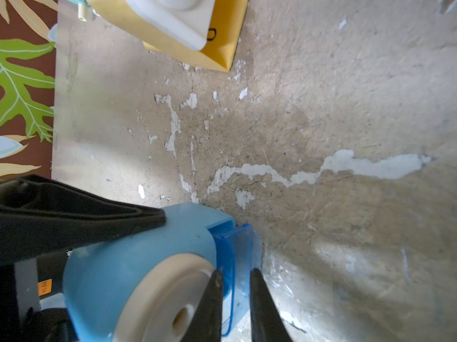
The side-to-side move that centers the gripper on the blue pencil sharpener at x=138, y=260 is 4 centimetres left.
